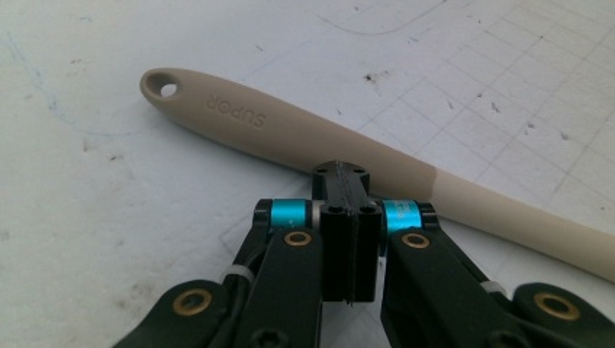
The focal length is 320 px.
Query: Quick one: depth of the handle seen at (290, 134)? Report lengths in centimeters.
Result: approximately 10.1 cm
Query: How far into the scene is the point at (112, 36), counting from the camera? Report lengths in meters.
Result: approximately 0.163 m
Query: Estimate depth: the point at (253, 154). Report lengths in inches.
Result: approximately 4.9 in
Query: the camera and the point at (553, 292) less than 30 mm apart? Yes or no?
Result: no
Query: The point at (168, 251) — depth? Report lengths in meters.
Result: approximately 0.105 m
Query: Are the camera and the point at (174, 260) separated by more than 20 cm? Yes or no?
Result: no
